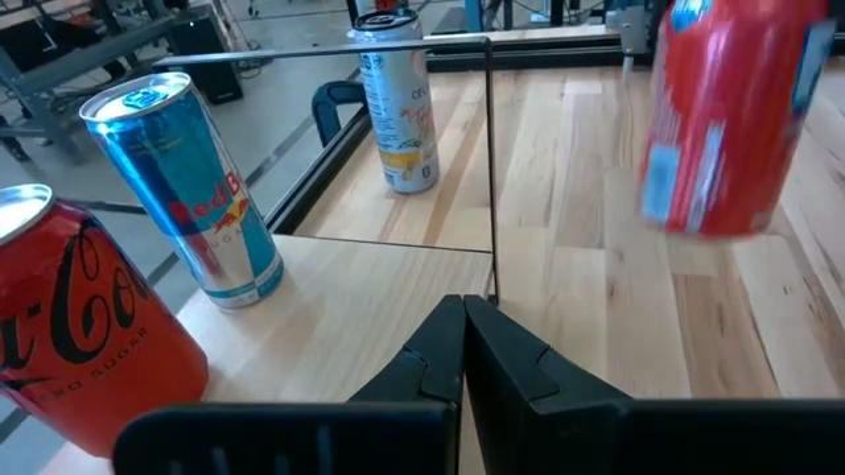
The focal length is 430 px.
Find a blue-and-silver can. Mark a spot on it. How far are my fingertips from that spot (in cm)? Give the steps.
Where the fingertips would meet: pixel (465, 316), depth: about 11.0 cm
Blue-and-silver can: pixel (185, 191), depth: about 22.1 cm
Forward = object depth - fingertip depth = 22.1 - 11.0 = 11.1 cm
Right of the fingertips: about -13.5 cm
Down from the fingertips: about -4.5 cm
Total distance = sqrt(forward^2 + right^2 + down^2) = sqrt(11.1^2 + (-13.5)^2 + (-4.5)^2) = 18.0 cm
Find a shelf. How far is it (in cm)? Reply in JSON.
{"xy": [383, 285], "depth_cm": 27.7}
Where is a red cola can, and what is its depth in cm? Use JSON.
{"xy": [73, 335], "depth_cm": 16.2}
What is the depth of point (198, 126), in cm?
21.6
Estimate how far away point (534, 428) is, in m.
0.06
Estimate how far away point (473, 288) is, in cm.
26.4
